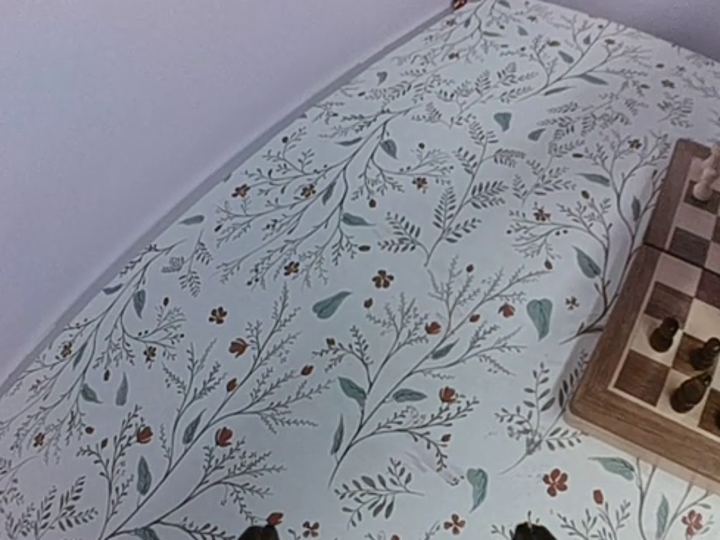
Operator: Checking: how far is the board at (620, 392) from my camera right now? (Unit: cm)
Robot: Approximately 27.5 cm
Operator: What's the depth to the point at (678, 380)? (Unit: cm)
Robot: Approximately 26.7 cm
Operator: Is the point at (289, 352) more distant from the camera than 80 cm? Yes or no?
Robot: No
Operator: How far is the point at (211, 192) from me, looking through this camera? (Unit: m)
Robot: Approximately 0.510 m
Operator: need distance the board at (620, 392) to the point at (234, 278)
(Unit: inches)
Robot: Approximately 12.6 in
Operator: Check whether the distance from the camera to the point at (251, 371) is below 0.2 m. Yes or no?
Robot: No
